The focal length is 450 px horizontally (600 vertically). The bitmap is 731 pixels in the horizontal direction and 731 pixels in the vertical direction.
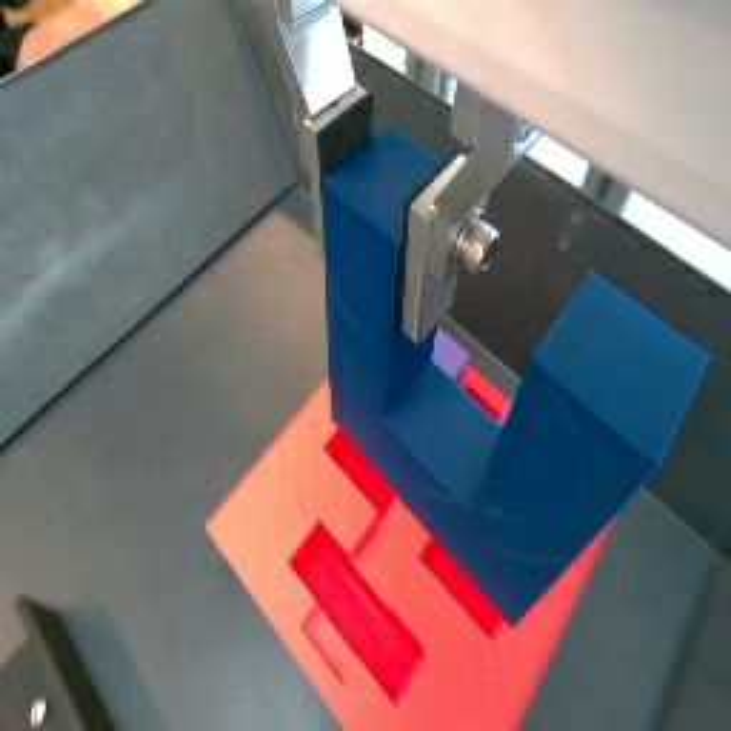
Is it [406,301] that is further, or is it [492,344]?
[492,344]

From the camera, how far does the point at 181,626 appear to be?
0.363 meters

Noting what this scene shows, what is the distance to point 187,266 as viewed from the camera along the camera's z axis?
0.510 m

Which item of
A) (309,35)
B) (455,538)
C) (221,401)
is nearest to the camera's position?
(309,35)

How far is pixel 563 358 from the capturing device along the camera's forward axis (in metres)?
0.105

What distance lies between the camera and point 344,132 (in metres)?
0.134

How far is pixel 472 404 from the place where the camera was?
0.177 meters

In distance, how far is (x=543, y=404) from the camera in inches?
4.26

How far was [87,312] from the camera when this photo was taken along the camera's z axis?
1.510 ft

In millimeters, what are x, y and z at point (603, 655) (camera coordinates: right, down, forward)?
(195, 173, 350)

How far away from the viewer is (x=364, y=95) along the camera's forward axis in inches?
5.30

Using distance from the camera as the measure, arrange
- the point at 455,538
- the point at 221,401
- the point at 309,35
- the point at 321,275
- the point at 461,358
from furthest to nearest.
the point at 321,275
the point at 221,401
the point at 461,358
the point at 455,538
the point at 309,35

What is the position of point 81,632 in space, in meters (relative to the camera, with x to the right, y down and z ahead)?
(-0.227, 0.165, 0.362)

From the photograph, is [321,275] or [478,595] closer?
[478,595]

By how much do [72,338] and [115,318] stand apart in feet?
0.140

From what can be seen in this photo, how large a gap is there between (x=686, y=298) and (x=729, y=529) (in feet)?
0.526

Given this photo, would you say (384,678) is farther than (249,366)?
No

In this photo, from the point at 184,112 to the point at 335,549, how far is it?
0.403 metres

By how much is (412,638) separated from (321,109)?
276 mm

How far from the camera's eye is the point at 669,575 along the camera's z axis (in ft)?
1.232

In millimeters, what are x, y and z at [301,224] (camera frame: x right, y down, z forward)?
(-70, -131, 552)

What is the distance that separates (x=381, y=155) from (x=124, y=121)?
45.3cm

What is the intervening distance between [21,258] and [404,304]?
46.0 cm
